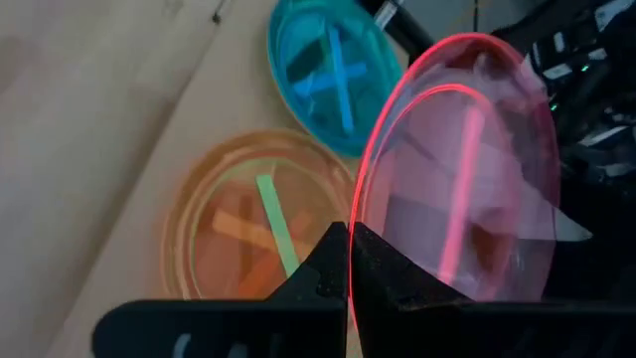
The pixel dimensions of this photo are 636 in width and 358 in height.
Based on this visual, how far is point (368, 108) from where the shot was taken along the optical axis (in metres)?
0.302

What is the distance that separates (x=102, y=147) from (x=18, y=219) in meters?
0.084

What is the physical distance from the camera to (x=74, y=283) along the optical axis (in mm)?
264

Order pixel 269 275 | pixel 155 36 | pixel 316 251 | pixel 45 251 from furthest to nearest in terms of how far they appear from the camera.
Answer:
pixel 155 36 → pixel 45 251 → pixel 269 275 → pixel 316 251

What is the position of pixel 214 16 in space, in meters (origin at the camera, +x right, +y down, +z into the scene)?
(-0.130, -0.203, 0.393)

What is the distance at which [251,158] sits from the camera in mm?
217

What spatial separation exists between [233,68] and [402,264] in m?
0.200

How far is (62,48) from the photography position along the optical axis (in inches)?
11.38

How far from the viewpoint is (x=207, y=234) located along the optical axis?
19.1 centimetres

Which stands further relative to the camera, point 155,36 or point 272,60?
point 155,36

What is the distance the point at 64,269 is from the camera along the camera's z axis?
10.30 inches

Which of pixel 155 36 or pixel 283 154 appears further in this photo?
pixel 155 36

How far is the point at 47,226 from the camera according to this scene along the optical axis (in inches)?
10.24

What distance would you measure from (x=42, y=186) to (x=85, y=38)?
0.146 m

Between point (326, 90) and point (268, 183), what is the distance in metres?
0.104

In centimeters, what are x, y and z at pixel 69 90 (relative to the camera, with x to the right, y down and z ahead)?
(-22.6, -8.2, 28.7)

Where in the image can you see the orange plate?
(248, 224)

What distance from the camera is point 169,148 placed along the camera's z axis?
190 millimetres
